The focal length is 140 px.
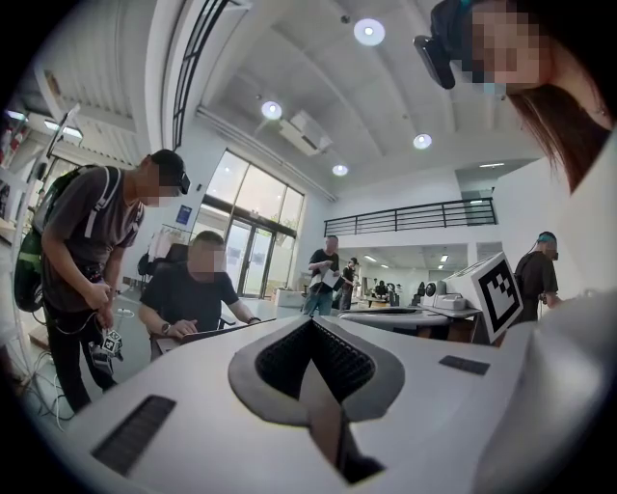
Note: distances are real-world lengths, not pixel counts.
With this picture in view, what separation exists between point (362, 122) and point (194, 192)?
516.9cm

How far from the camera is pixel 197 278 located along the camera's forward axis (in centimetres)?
65.6

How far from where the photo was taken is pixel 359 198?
536.3 centimetres

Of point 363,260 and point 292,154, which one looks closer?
point 292,154

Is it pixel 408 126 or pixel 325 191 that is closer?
pixel 408 126

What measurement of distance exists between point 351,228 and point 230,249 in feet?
13.641

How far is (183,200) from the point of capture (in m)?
2.685

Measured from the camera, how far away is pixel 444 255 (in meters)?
3.820

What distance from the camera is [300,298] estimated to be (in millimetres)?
4379

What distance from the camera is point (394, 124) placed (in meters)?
3.336

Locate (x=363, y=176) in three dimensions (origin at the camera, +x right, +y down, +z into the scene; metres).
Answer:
(2.204, -2.878, 5.395)

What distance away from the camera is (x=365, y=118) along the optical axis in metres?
3.400

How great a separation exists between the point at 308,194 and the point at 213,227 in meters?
3.627

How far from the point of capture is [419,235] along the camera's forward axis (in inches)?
143.05

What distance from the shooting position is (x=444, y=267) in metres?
4.628

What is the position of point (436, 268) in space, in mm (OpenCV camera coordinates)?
(5232, 913, 4888)

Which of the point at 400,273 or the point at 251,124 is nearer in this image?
the point at 251,124

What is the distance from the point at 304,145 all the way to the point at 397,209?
3.650m

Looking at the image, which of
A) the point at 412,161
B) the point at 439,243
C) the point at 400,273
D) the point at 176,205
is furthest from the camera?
the point at 400,273

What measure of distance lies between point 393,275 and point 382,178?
4.130m

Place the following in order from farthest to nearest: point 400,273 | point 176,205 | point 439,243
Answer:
point 400,273
point 439,243
point 176,205

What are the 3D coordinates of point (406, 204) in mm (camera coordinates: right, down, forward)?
(3123, -1381, 4117)

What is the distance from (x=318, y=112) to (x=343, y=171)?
2091 millimetres
